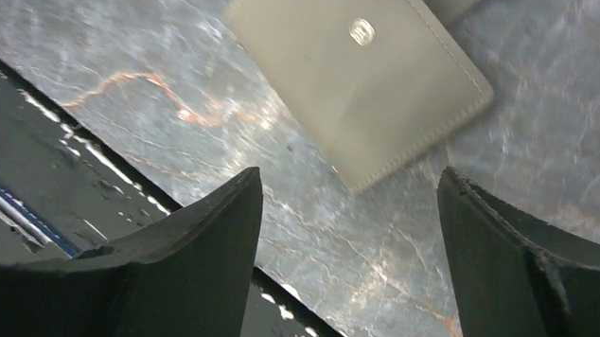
What is the Euclidean distance from the gripper fingertips to the card holder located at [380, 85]?
=> Estimated at 41 mm.
